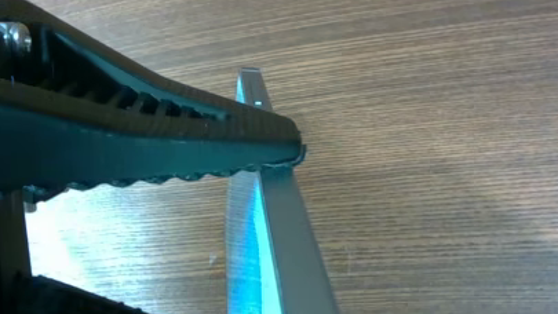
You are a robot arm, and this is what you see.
(1) What depth does the camera see the surface at (196, 69) at? Reply in plain English.
Solution: Roughly 33 cm from the viewpoint.
(2) how far is the surface at (108, 302) from the surface at (318, 57) in real life
Reply in plain English.
Solution: ~23 cm
(3) What distance is there between the surface at (72, 247) and the surface at (196, 69)? Reply in plain English.
Solution: Best guess: 16 cm.
